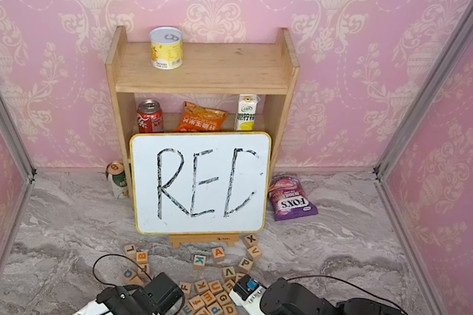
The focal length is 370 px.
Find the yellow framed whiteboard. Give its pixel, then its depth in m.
(219, 189), 0.955 m
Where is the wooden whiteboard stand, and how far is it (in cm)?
(231, 239), 100.9 cm
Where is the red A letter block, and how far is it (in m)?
(217, 254), 0.994 m
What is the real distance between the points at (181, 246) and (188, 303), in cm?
18.4
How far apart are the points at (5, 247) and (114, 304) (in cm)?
68.2
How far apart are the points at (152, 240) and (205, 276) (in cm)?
18.6
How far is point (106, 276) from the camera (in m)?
0.987
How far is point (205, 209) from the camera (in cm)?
98.3
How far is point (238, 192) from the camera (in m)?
0.966
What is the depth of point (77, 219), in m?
1.101
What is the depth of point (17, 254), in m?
1.033
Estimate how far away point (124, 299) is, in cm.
59.3
